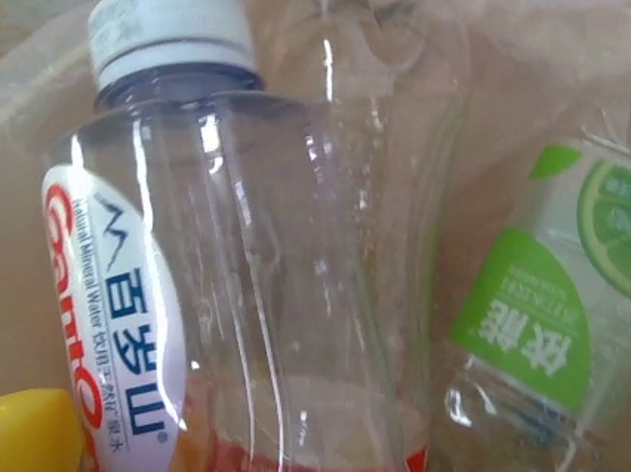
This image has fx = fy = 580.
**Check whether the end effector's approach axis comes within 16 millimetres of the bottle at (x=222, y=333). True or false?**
False.

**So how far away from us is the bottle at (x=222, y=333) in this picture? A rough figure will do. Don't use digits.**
Ninety-one millimetres.

